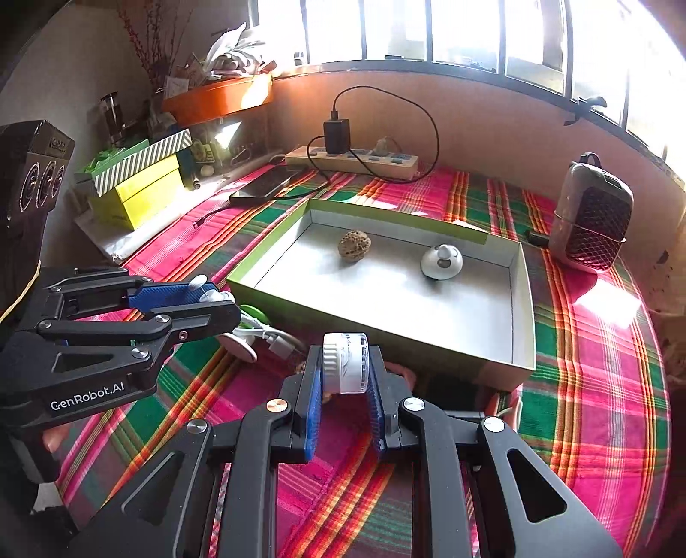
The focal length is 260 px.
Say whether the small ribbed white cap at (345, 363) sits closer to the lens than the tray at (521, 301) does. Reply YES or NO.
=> YES
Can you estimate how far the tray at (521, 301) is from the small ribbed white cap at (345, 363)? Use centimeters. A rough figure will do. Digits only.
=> 18
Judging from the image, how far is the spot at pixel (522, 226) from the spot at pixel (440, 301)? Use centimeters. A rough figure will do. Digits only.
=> 22
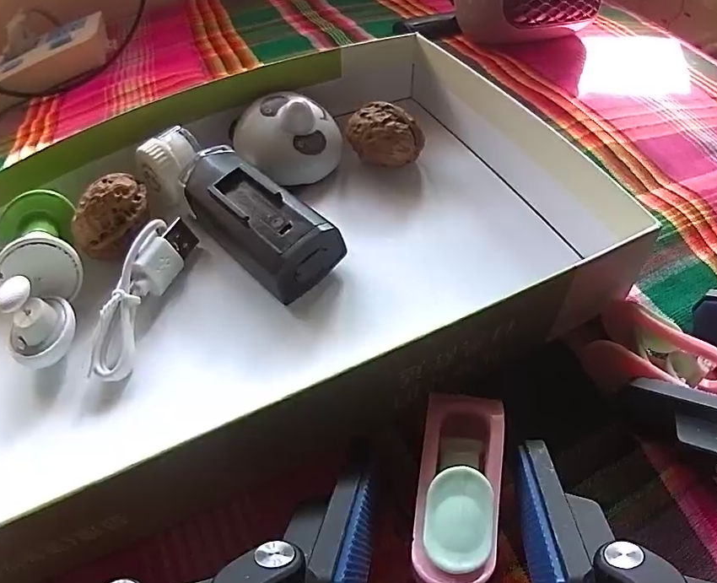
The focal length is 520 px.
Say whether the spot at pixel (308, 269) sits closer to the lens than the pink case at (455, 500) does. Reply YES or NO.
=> NO
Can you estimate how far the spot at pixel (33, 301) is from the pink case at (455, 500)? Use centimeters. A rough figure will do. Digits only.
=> 14
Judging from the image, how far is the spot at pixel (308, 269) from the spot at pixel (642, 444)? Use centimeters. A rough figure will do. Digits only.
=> 11
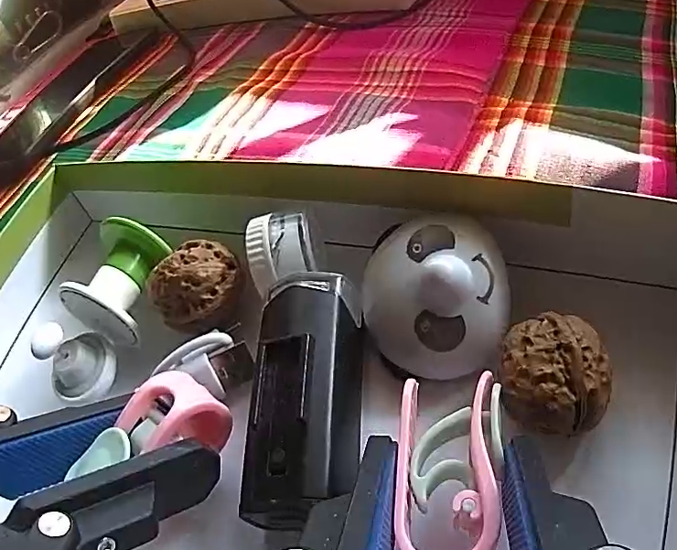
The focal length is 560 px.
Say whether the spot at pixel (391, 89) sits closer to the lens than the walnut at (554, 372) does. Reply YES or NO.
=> NO
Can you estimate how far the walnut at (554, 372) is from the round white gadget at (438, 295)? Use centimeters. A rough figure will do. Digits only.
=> 4
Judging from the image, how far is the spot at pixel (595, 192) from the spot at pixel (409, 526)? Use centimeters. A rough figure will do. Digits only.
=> 9
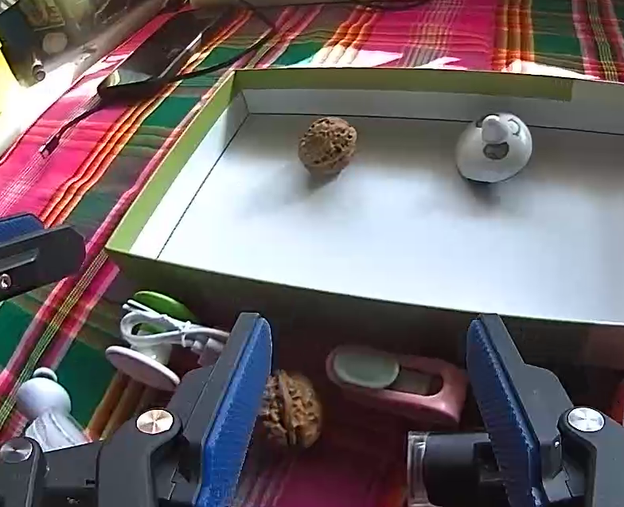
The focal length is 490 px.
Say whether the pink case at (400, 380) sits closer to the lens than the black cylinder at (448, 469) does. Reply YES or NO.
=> NO
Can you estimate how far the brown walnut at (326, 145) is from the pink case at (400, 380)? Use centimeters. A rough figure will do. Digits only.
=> 13
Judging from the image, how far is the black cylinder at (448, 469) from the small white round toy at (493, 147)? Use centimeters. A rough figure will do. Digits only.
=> 15
